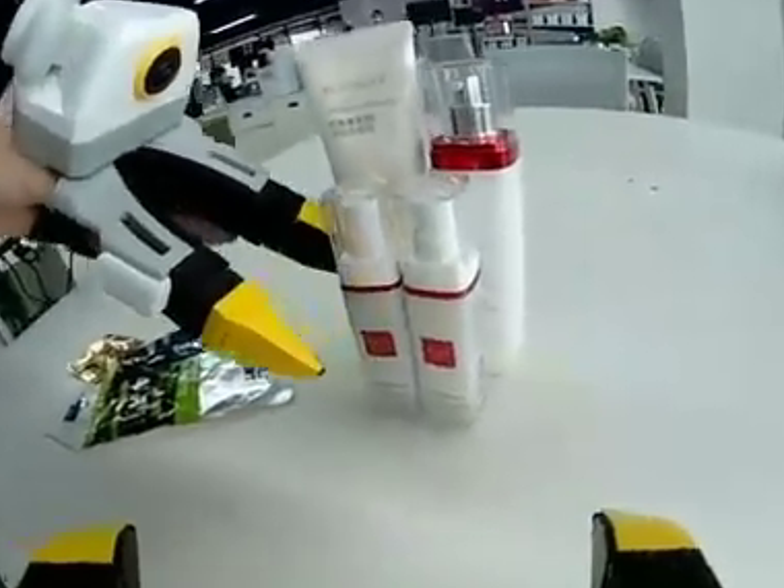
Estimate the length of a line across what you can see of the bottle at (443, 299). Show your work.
True size ~ 2.8 cm
Edges: (406, 301), (476, 299)
Size in the image = sqrt((476 - 406)**2 + (301 - 299)**2) = 70 px
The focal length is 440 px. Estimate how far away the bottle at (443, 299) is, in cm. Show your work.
Depth = focal length * true size / size in the image = 440 * 2.8 / 70 = 17.6 cm
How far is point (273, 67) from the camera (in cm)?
253.7
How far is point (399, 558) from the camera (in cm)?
16.3
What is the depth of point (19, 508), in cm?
21.3
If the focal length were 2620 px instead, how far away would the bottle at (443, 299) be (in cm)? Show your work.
Depth = focal length * true size / size in the image = 2620 * 2.8 / 70 = 104.8 cm
